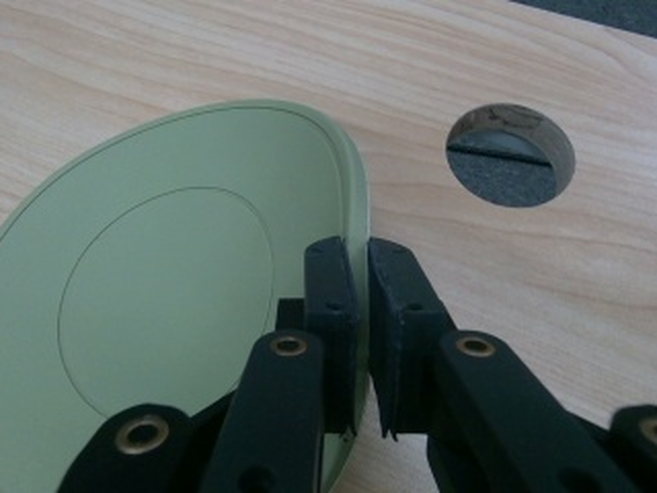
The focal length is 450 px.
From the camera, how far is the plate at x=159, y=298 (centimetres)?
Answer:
about 13.9 cm
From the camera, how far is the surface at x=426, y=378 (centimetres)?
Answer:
about 7.6 cm
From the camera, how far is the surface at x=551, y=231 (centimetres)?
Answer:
about 16.6 cm
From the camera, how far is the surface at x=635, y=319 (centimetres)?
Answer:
about 15.2 cm
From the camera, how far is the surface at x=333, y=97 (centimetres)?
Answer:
about 19.5 cm
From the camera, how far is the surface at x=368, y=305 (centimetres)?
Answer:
about 9.3 cm
